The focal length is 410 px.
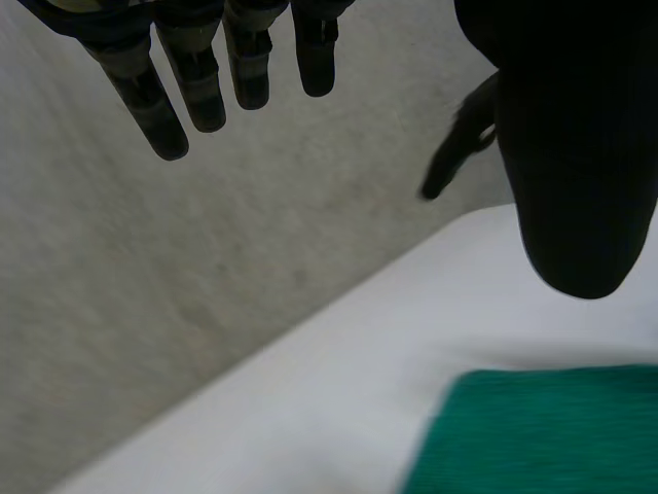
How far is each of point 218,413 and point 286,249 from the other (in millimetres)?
286

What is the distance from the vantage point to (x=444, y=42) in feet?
3.014

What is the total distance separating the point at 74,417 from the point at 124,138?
390mm

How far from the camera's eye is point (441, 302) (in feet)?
1.720

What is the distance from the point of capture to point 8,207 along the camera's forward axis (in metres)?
0.509

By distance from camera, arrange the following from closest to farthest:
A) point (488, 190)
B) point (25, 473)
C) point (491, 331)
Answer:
1. point (491, 331)
2. point (25, 473)
3. point (488, 190)

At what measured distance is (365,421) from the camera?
0.363 meters

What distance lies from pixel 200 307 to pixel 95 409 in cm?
19.3

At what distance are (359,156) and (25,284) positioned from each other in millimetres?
570

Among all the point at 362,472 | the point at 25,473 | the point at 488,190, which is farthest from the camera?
the point at 488,190

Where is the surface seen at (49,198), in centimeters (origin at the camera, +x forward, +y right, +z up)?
(53.2, -37.2, 7.0)

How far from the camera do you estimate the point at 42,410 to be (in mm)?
516

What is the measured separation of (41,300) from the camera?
1.710 ft

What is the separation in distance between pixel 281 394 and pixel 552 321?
1.012 ft

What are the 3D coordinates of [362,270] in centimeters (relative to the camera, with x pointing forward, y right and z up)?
(77.4, 6.2, -3.8)

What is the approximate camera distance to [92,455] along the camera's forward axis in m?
0.540

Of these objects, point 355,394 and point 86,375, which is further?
point 86,375

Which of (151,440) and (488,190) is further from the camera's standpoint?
(488,190)

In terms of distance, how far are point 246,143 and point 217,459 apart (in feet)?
1.545

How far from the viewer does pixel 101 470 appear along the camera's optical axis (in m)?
0.511

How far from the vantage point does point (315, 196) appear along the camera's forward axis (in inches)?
28.78

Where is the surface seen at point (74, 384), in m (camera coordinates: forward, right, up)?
(0.534, -0.341, -0.179)

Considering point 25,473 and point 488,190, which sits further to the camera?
point 488,190
